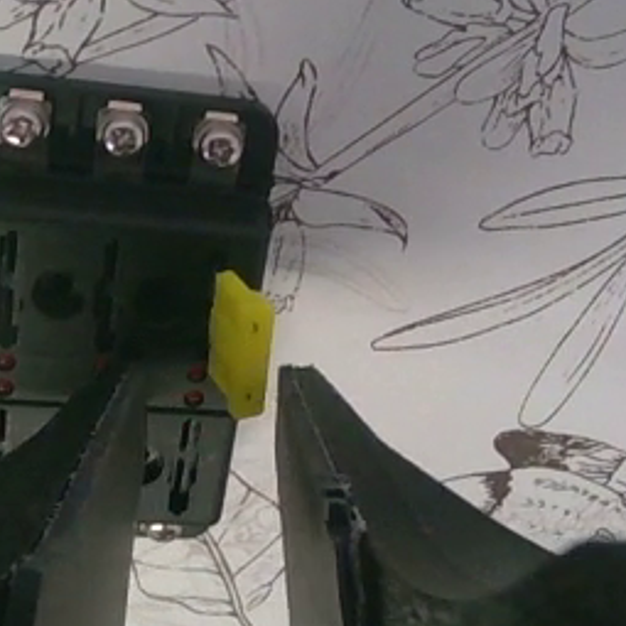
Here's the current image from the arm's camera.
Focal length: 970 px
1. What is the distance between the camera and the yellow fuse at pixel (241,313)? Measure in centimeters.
14.1
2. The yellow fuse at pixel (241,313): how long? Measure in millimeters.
19
